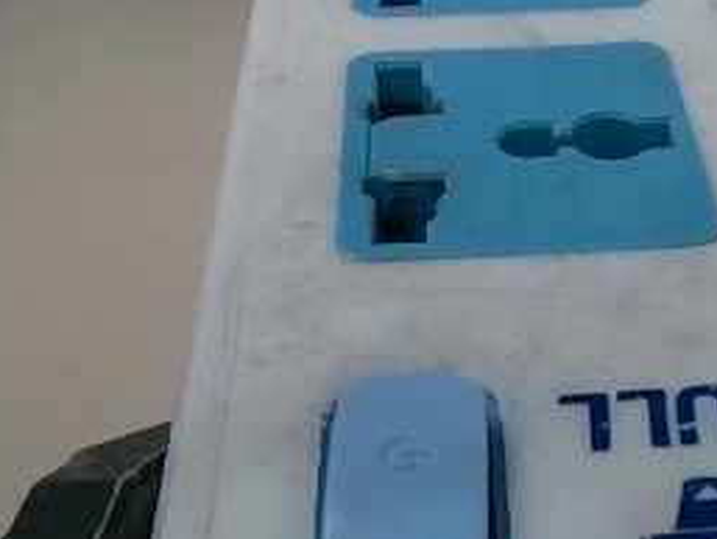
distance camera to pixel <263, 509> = 2.8 inches
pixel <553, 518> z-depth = 2.7 inches
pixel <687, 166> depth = 3.8 inches
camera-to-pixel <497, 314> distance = 3.3 inches
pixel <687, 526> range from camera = 2.6 inches
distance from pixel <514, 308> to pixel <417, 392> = 0.5 inches
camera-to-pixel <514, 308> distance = 3.3 inches
